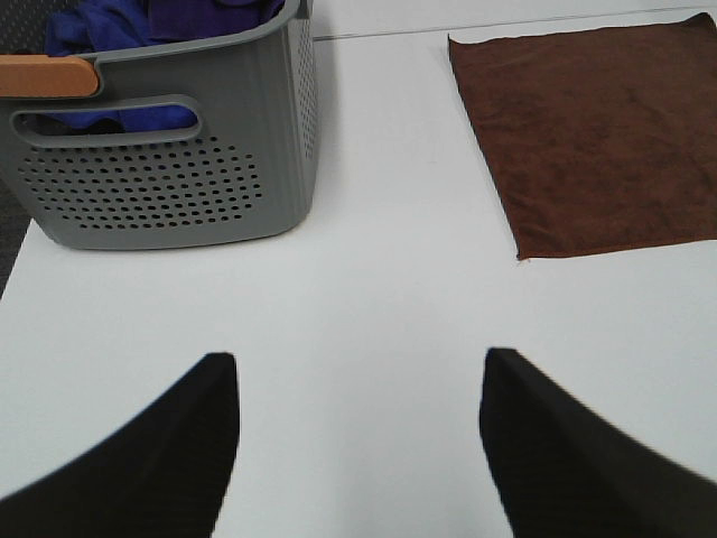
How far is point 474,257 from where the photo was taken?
0.456 m

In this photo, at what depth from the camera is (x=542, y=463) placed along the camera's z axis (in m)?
0.088

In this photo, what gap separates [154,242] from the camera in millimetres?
466

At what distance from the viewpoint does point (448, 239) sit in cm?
47.0

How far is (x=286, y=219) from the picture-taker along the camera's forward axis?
0.467 meters

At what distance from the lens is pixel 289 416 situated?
14.80 inches

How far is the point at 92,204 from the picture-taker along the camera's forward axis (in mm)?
426

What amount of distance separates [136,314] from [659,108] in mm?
530

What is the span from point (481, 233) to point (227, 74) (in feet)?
0.806

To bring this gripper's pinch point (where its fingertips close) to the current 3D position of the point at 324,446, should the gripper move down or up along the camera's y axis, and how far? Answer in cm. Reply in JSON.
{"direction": "down", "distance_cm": 10.0}

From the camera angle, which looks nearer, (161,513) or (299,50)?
(161,513)

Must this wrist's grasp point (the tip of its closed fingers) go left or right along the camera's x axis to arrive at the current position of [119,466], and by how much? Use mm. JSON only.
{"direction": "left", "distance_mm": 32}

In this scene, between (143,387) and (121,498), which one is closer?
(121,498)

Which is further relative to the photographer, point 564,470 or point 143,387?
point 143,387

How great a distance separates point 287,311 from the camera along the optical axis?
1.414ft

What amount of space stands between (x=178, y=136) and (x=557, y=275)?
11.91 inches

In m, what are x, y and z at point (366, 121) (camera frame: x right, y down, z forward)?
(0.011, -0.129, 0.580)

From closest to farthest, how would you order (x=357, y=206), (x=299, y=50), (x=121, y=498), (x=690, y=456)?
(x=121, y=498) → (x=690, y=456) → (x=299, y=50) → (x=357, y=206)

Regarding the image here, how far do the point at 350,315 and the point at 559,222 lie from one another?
199 millimetres

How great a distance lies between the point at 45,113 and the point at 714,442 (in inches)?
19.00

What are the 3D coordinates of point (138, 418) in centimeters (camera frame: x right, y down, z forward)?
(-3.5, 2.8, 8.9)

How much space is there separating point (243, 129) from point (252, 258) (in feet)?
0.413

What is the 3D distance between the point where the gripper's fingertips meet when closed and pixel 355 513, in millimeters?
250

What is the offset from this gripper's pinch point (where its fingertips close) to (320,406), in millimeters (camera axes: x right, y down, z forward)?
(-24, 79, 259)

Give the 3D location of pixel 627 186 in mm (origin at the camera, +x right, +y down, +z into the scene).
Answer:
(241, -51, 496)

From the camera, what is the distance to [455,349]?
15.84 inches

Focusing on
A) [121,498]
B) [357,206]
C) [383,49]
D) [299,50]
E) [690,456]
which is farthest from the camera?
[383,49]
